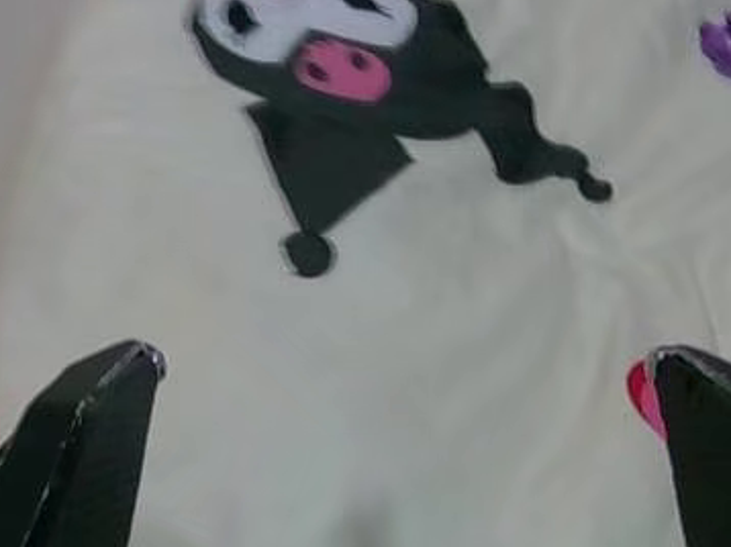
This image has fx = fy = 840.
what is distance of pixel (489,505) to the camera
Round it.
Pixel (489,505) lies at roughly 25 cm from the camera.
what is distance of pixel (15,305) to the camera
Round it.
Pixel (15,305) lies at roughly 25 cm from the camera.
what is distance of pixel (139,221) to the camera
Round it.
Pixel (139,221) lies at roughly 29 cm from the camera.
